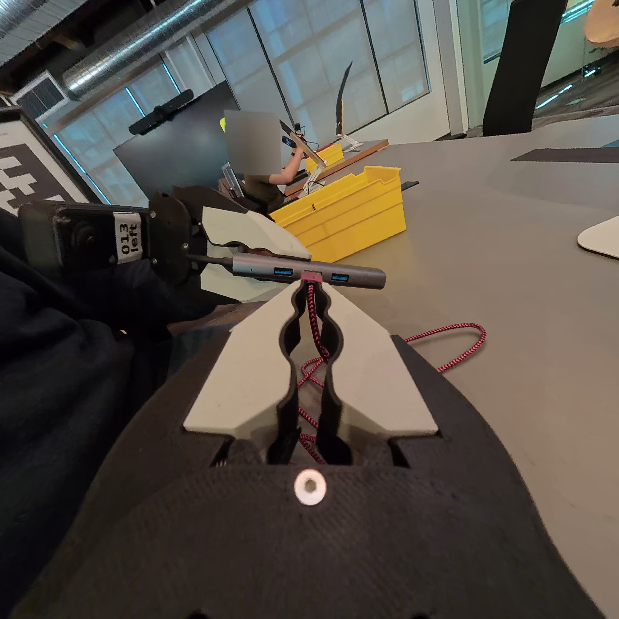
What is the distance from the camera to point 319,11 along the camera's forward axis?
3.790m

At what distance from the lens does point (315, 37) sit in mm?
3924

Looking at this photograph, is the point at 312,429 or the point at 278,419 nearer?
the point at 278,419

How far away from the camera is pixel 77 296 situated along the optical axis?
32.8 centimetres

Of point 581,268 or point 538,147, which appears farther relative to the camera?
point 538,147

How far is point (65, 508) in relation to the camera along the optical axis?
0.203 metres

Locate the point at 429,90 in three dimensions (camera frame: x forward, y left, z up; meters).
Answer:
(4.275, -1.972, 3.606)

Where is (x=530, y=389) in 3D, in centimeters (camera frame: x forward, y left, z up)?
(17.3, -14.7, -5.3)

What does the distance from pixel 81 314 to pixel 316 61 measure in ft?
17.715

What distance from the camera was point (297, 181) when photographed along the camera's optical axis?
199.5cm

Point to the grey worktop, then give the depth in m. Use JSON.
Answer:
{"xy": [502, 268], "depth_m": 0.280}

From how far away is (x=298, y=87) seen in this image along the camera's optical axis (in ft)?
13.813

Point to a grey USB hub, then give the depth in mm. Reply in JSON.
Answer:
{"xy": [308, 272], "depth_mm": 154}

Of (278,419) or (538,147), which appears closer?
(278,419)

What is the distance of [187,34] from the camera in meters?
3.565

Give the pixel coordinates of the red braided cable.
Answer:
(313, 318)

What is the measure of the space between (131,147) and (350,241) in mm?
4106

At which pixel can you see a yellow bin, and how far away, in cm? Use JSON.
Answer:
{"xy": [341, 214], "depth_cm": 43.3}

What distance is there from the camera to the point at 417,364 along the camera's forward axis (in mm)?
82

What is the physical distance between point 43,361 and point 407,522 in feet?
1.098

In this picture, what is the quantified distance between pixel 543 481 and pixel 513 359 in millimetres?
84
